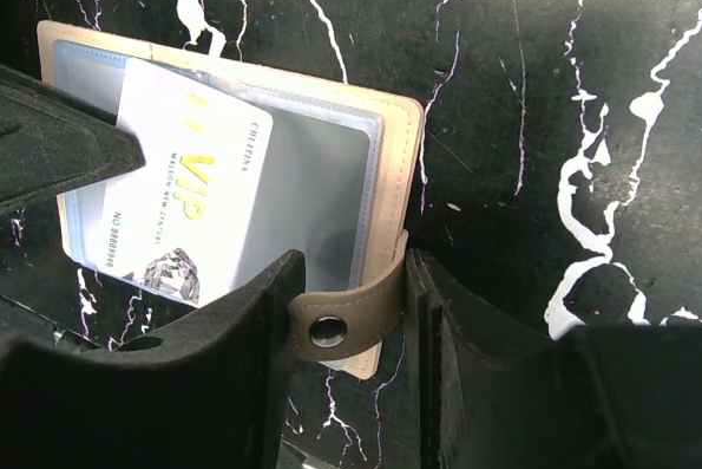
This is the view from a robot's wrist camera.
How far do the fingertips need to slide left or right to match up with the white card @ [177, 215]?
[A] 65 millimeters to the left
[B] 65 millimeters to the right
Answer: [A] 65 millimeters to the left
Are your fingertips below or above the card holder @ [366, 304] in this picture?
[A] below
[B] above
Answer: [B] above
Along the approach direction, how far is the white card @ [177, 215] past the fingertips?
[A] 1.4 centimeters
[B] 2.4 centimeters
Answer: [B] 2.4 centimeters
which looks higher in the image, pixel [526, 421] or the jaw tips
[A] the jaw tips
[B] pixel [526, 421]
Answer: [A] the jaw tips
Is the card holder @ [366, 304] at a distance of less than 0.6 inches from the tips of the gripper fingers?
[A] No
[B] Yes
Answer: [A] No
